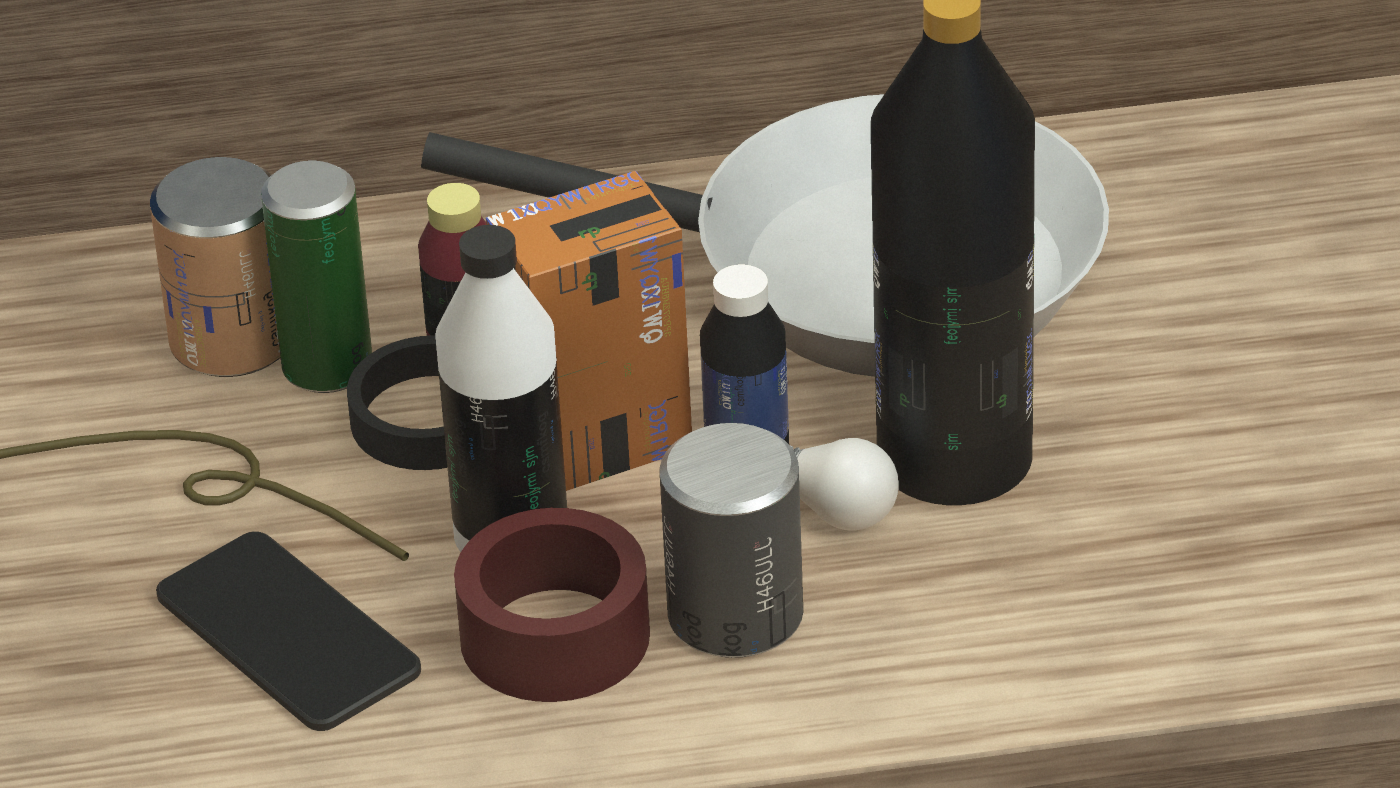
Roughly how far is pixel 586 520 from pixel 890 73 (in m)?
1.507

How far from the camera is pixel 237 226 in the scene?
2.779 meters

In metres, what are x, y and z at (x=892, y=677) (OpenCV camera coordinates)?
(0.103, 0.152, 2.629)

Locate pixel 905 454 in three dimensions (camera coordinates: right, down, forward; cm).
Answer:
(11.4, 3.4, 272.5)

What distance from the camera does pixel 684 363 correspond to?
8.987ft

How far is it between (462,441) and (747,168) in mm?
349

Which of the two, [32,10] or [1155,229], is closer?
[1155,229]

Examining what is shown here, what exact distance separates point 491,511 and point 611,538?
74 millimetres

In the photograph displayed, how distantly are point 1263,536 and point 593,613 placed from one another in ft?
1.255

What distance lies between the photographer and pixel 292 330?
2804 millimetres

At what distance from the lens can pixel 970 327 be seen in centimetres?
265.5

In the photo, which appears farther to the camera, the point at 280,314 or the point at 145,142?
the point at 145,142

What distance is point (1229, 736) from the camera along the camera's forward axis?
259.9cm

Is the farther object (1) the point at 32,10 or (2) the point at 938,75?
(1) the point at 32,10

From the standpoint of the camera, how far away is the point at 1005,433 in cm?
271.4

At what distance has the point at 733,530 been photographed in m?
2.583

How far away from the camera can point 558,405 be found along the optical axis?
8.754ft

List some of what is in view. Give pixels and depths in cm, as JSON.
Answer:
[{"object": "can", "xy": [316, 274], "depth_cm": 277.2}]
